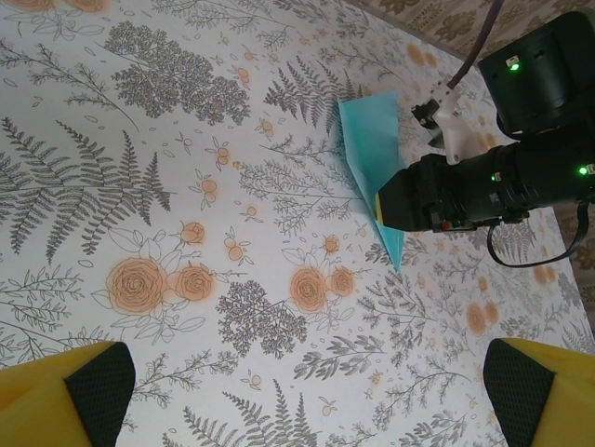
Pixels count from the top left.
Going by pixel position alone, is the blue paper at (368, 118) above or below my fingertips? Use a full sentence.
The blue paper at (368, 118) appears above the fingertips in the image.

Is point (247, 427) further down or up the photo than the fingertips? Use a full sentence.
Point (247, 427) is further down in the photo.

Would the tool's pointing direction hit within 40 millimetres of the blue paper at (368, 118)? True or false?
False

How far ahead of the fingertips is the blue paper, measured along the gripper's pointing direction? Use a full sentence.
Counting only the direction the gripper points, the blue paper is ahead of the jaw tips by 370 millimetres.

